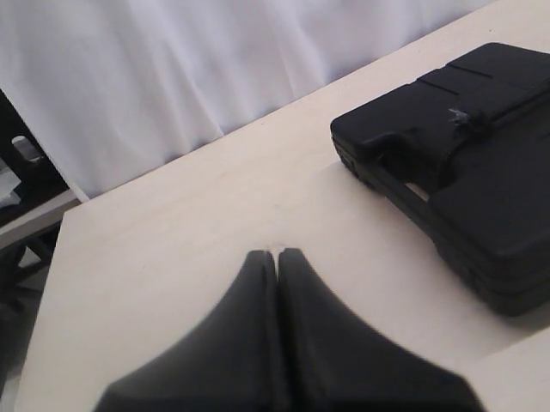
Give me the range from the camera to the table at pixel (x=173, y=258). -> It's 45.6 cm away.
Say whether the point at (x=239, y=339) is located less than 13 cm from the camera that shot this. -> Yep
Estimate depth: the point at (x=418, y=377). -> Somewhere near 5.6 cm.
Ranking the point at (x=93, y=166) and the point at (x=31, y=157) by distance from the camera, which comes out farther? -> Farther: the point at (x=31, y=157)
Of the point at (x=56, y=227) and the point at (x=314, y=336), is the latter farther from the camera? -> Nope
